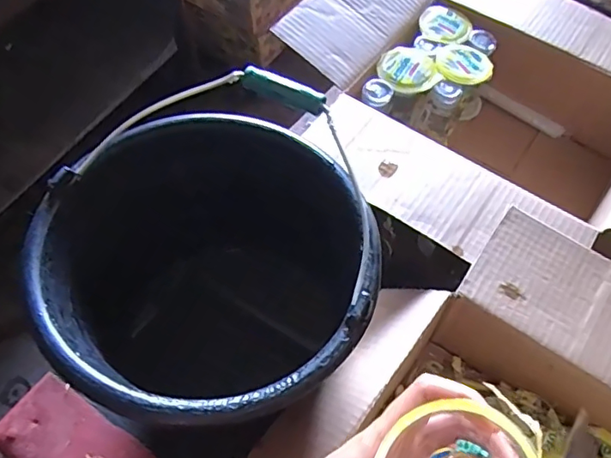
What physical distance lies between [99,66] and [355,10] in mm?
858

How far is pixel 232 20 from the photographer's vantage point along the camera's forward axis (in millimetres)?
1551

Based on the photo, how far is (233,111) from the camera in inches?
19.47

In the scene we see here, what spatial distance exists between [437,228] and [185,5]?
4.041 ft

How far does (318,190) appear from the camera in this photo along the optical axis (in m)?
0.602

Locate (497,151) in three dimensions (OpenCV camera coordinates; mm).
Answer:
(286, -116, 769)

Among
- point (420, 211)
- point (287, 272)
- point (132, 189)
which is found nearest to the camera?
point (132, 189)

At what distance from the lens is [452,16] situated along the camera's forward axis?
2.376 feet

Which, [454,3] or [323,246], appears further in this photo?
[454,3]

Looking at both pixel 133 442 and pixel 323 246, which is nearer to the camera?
pixel 133 442

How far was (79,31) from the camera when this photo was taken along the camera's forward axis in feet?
4.026

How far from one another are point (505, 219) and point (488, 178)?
5.9 centimetres

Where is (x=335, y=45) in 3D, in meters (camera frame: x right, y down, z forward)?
(0.038, -0.234, 0.669)

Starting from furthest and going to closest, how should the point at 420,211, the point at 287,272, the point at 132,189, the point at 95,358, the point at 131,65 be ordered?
1. the point at 131,65
2. the point at 287,272
3. the point at 420,211
4. the point at 132,189
5. the point at 95,358

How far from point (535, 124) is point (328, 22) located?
0.346 metres

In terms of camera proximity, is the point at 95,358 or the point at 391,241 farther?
the point at 391,241

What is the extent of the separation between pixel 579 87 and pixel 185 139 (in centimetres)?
56.9

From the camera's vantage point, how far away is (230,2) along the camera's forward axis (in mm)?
1520

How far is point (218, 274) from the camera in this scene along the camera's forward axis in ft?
1.956

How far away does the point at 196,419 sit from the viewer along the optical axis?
364 millimetres

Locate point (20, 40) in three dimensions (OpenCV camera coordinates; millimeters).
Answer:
(-581, -385, 1115)

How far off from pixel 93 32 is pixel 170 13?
236 mm

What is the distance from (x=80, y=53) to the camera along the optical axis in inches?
49.72
